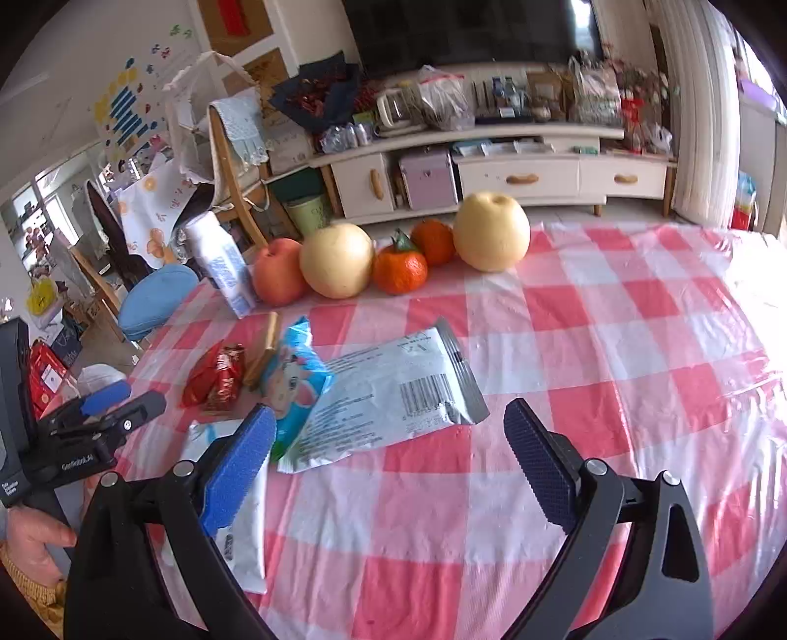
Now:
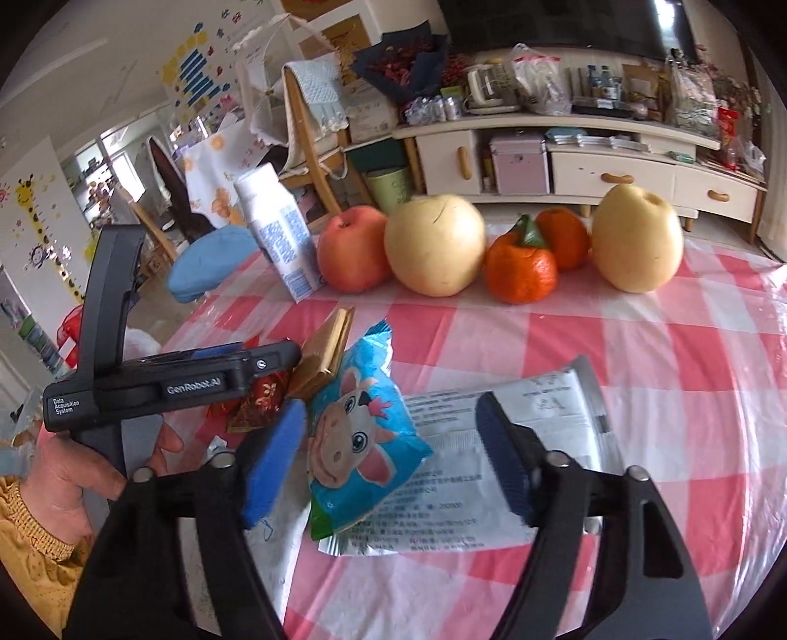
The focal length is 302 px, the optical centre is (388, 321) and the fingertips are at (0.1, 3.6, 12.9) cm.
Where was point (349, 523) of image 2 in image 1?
[293, 441]
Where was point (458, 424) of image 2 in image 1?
[357, 369]
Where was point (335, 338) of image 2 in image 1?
[272, 330]
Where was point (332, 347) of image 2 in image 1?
[271, 334]
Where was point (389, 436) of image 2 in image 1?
[310, 373]
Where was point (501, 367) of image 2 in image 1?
[389, 337]
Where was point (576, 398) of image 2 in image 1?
[435, 342]
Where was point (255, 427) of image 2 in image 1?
[220, 411]
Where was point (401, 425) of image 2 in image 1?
[317, 367]
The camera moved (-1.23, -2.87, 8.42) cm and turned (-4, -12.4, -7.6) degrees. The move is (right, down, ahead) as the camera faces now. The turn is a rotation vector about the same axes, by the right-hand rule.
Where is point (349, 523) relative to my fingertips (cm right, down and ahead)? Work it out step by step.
Same point in image 1: (293, 441)
Lens distortion: too large to triangulate
Estimated depth: about 10.7 cm
Right of the camera: about -1.7 cm
Down from the camera: about 8.6 cm
From the fingertips = (right, down, depth) - fingertips = (-1.7, 8.6, 10.7) - (0.1, 3.6, 12.9) = (-1.8, 5.0, -2.2) cm
Would the fingertips close on that exact spot? no
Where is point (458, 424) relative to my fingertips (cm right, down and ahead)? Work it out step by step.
Same point in image 1: (357, 369)
Lens distortion: small
Corrected for the turn = (357, 369) rotated by (4, 12.4, 7.6) degrees = (418, 347)
Shift in y = 347 - 424 = -77 px
Pixels from centre = 347 - 321 = 26 px
Depth = (focal length * move down - pixels from centre * move ahead) / shift = (302 * (-2.87) - 26 * 8.42) / (-77) = (-866.74 - 218.92) / (-77) = -1085.66 / (-77) = 14.1 cm
Right of the camera: about 3.5 cm
Down from the camera: about 5.1 cm
From the fingertips = (right, down, depth) - fingertips = (3.5, 5.1, 14.1) - (0.1, 3.6, 12.9) = (3.4, 1.5, 1.2) cm
Would the fingertips close on that exact spot? maybe
